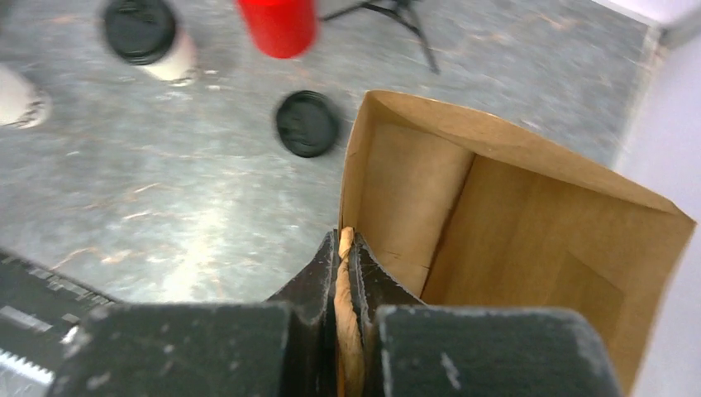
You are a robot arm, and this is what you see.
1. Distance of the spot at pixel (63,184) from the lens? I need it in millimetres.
506mm
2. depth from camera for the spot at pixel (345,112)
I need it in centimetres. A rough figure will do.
53cm
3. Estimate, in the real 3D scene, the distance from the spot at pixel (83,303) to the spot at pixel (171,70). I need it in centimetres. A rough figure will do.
34cm
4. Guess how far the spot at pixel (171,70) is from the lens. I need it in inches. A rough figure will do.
18in
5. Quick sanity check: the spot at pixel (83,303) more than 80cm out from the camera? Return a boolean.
false
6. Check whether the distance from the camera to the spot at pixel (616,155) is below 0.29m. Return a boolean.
false
